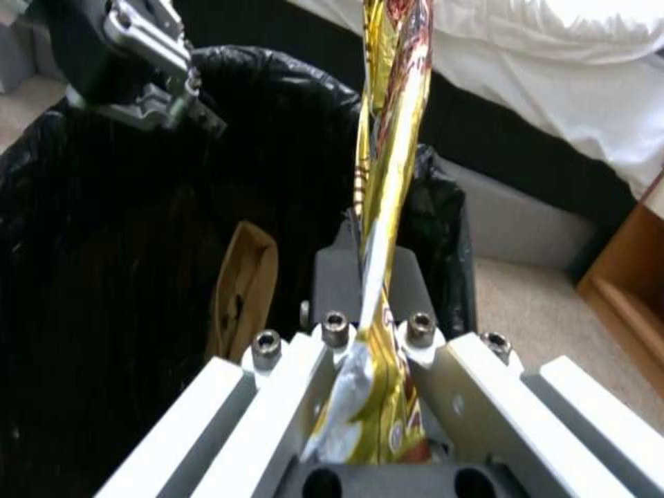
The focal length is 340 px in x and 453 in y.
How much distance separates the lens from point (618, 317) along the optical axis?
1.000m

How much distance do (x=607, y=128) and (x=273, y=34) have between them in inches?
31.87

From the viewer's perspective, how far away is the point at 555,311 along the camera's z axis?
0.932m

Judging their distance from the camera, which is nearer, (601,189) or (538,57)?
(538,57)

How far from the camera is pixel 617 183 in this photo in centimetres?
93.9

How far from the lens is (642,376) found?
86.5 cm

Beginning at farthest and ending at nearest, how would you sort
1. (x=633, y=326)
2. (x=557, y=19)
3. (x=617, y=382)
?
(x=633, y=326) → (x=617, y=382) → (x=557, y=19)

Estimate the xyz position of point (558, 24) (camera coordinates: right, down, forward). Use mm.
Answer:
(445, -331, 662)

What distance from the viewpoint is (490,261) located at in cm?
99.2

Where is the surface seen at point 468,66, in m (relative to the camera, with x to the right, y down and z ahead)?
(0.284, -0.285, 0.706)

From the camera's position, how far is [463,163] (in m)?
0.843

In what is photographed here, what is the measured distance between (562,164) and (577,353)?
364 mm

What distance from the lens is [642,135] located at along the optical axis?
0.838m

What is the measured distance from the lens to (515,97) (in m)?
0.752

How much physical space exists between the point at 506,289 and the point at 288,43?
723 mm

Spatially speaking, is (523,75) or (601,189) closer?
(523,75)

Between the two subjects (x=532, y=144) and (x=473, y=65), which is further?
(x=532, y=144)

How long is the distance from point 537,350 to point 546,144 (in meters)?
0.384

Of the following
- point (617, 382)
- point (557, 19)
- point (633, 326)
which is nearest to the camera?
point (557, 19)

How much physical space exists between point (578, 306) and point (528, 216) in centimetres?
28.0

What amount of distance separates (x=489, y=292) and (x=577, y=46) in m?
0.447

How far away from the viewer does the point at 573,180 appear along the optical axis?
3.010ft

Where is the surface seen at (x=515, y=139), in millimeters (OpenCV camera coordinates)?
(449, -201, 829)
